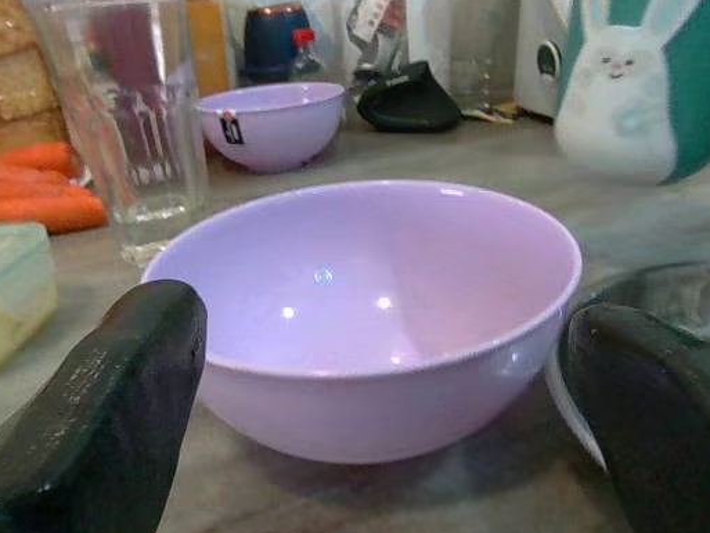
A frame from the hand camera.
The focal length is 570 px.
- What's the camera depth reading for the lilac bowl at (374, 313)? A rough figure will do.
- about 24 cm
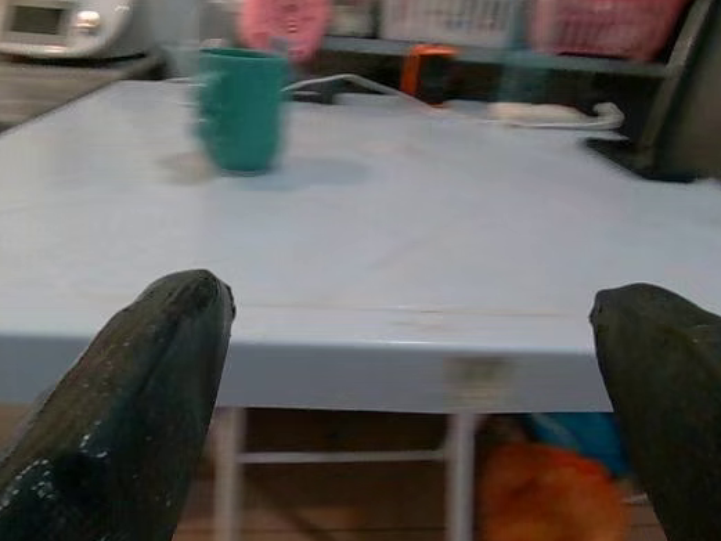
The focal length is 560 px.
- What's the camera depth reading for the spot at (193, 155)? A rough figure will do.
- about 51 cm
